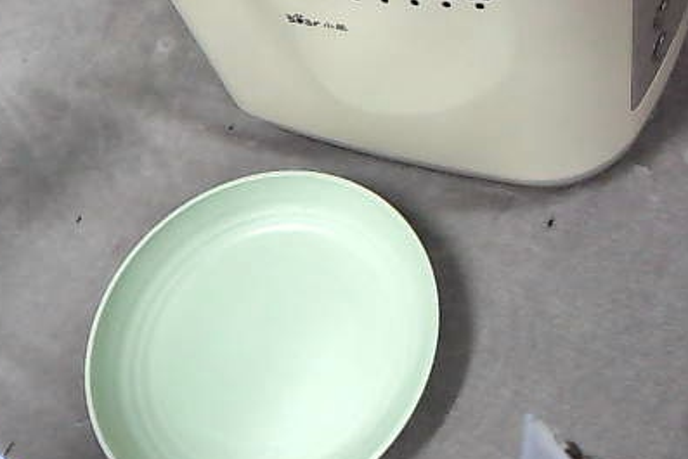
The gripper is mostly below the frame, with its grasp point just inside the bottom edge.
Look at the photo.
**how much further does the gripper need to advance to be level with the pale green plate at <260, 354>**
Counting only the direction the gripper points, the pale green plate at <260, 354> is ahead of the jaw tips by 0.271 meters.

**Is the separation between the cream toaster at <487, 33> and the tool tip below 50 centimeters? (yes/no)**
yes

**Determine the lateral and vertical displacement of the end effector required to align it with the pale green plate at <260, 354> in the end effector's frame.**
The sideways and vertical offset from the gripper's axis to the pale green plate at <260, 354> is 0.002 meters left and 0.109 meters down.

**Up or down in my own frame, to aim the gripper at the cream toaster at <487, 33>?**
To aim directly at the cream toaster at <487, 33>, the end effector must shift, in its own frame, up.

